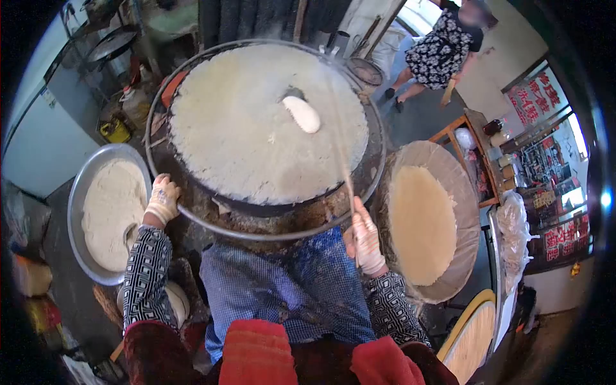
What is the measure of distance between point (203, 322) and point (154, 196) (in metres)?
0.592

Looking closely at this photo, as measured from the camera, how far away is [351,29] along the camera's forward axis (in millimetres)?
981

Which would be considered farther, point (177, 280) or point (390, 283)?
point (177, 280)

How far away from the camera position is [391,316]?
329 mm

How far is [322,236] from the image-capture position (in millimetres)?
582

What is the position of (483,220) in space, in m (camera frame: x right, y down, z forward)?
(1.111, 0.184, 0.809)

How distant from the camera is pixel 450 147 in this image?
1.247 metres

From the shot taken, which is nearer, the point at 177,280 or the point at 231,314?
the point at 231,314

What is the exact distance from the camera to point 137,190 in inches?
23.03

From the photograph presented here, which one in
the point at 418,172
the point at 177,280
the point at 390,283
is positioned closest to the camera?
the point at 390,283

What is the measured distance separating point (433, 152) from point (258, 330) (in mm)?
1024

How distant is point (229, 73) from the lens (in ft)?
1.714

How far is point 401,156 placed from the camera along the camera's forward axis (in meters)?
0.721

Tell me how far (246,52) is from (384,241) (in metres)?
0.855

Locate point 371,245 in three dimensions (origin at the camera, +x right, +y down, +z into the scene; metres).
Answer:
(0.147, 0.114, 0.387)

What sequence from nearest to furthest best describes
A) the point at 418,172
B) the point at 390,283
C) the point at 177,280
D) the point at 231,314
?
the point at 390,283 < the point at 231,314 < the point at 177,280 < the point at 418,172

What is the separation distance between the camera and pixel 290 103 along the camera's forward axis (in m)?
0.539

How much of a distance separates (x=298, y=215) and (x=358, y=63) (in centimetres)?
100.8

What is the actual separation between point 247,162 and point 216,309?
40.2 centimetres

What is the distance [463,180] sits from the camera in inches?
34.50

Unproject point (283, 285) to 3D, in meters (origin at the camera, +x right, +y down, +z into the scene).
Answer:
(-0.054, 0.273, 0.523)

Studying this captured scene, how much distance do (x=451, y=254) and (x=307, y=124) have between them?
101.6cm
